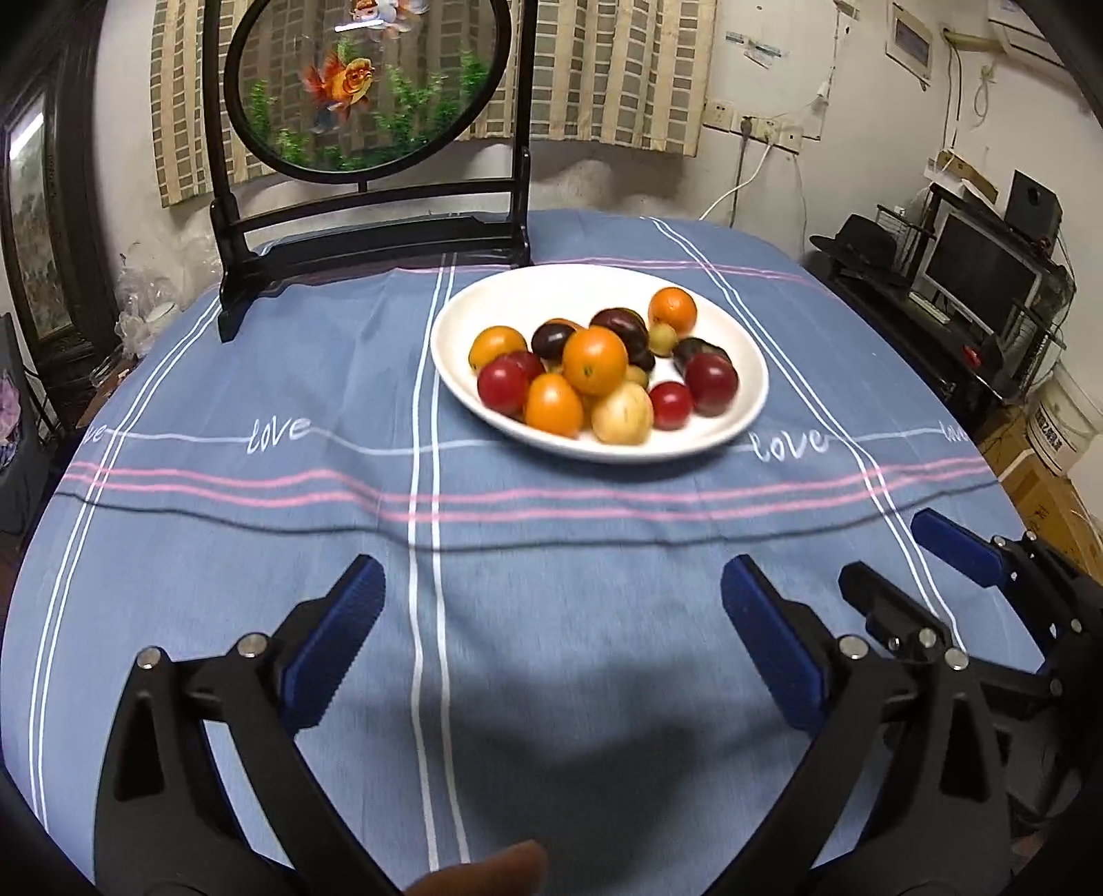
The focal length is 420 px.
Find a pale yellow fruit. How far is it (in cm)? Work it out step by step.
Pixel: (622, 414)
Edge pixels: (592, 412), (653, 412)
Apparent span = 653 - 592 = 61 px
Actual span ≈ 3.6 cm
Distance = focal length × actual span / apparent span = 420 × 3.6 / 61 = 24.8 cm
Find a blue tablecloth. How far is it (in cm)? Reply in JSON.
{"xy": [276, 538], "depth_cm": 20.3}
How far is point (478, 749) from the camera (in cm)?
14.1
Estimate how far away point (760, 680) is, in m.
0.165
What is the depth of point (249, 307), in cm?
38.7
